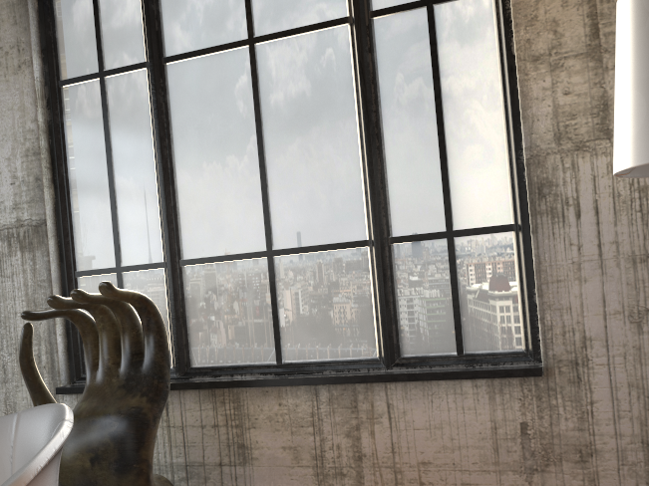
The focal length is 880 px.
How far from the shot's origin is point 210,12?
4433mm

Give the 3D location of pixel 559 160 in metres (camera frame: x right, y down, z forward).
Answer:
(0.96, -0.33, 3.69)

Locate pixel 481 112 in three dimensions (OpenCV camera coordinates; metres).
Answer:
(0.68, -0.57, 3.92)

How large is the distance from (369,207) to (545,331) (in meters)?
0.97

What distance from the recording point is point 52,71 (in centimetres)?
477

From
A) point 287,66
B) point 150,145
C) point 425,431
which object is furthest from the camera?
point 150,145

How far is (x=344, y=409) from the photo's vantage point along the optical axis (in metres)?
4.03

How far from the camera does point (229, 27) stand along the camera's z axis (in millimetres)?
4393

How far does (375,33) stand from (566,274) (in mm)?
1397

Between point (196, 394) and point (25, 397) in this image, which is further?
point (25, 397)

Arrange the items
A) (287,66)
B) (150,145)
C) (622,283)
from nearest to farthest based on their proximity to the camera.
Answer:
(622,283)
(287,66)
(150,145)

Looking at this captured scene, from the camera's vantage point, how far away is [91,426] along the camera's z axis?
12.6 feet

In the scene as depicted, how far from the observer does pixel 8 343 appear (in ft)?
15.6

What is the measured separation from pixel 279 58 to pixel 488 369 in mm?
1777

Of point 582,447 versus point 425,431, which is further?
point 425,431

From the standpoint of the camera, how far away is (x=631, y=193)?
141 inches

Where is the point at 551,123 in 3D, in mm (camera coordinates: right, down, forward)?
(930, -486, 3708)

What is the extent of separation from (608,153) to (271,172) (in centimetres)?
155

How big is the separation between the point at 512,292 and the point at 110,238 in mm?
2118

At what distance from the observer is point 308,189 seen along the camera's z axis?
4.22 meters

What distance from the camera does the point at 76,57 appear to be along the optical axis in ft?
15.5

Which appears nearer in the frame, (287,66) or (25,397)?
(287,66)

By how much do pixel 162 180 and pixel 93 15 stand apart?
999mm
